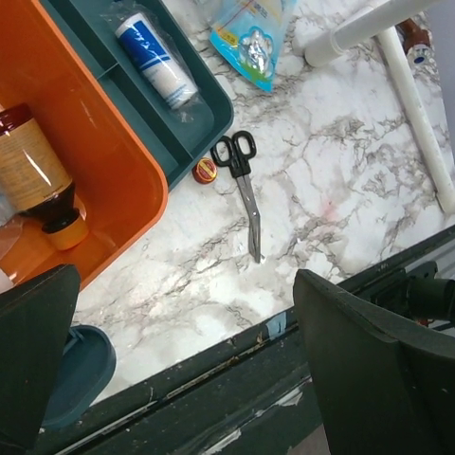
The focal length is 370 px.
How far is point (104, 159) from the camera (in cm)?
23.2
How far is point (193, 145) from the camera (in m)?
0.374
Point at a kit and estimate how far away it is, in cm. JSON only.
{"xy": [35, 85], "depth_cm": 22.3}
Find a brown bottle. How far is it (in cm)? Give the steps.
Position in the image: (25, 171)
Endpoints: (6, 196), (61, 163)
Size in the image = sqrt((61 - 6)^2 + (196 - 163)^2) = 64 px
Physical size ≈ 4.2 cm
Distance from the camera = focal length * physical size / size in the image = 370 * 4.2 / 64 = 24.3 cm
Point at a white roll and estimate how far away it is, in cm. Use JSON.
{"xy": [155, 59], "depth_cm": 32.6}
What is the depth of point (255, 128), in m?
0.428
